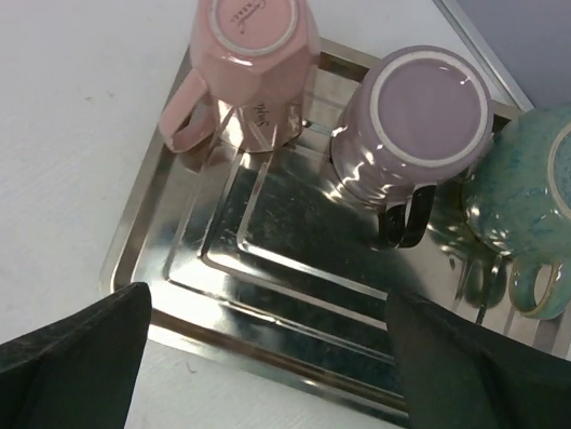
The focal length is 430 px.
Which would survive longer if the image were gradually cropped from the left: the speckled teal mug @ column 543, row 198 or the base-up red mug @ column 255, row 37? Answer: the speckled teal mug
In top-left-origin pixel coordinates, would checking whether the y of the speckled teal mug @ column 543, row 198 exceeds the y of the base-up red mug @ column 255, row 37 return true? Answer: yes
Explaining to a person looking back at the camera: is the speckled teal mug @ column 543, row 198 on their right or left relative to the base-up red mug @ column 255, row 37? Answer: left
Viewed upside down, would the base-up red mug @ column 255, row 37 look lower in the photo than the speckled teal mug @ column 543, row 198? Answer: yes
